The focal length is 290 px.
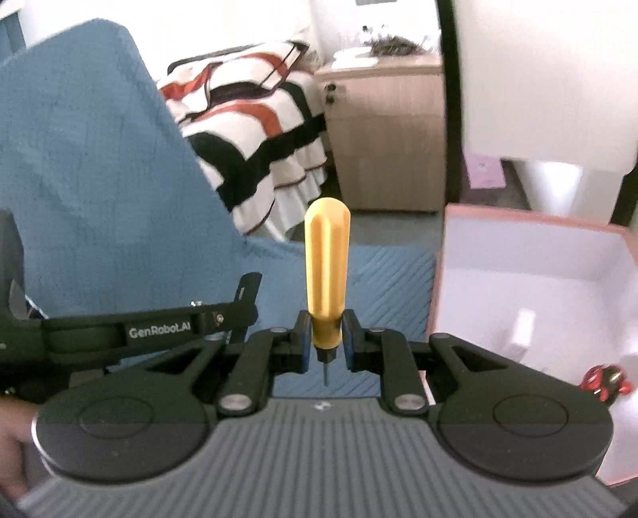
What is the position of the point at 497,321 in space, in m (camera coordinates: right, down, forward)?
(0.236, 0.104, 0.345)

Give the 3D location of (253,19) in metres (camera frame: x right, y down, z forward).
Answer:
(-0.297, -0.943, 0.929)

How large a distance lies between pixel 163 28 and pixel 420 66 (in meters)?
1.29

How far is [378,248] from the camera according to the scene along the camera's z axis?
0.49 meters

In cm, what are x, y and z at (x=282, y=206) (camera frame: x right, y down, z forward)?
(-12.2, -11.4, 84.2)

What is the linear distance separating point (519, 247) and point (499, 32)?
29.1 centimetres

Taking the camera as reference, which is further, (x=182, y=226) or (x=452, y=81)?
(x=182, y=226)

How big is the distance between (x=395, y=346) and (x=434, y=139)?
92.2 cm

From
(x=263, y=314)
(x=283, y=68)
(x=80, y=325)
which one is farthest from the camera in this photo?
(x=283, y=68)

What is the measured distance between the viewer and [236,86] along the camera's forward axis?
2.666ft

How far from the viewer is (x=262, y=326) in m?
0.43

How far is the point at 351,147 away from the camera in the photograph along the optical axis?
0.97m

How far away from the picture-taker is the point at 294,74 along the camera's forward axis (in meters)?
0.94

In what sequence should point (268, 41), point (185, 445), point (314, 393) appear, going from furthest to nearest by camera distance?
1. point (268, 41)
2. point (314, 393)
3. point (185, 445)

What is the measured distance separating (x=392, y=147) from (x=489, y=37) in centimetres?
70.7

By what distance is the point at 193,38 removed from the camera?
40.56 inches

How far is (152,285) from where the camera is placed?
0.40m

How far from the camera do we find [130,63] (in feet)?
1.03

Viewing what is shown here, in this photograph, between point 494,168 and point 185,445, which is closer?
point 185,445

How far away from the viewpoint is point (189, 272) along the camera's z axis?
464 mm

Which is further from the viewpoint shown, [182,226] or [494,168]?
[494,168]

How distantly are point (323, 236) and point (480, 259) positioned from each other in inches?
14.69

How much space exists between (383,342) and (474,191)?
44.60 inches
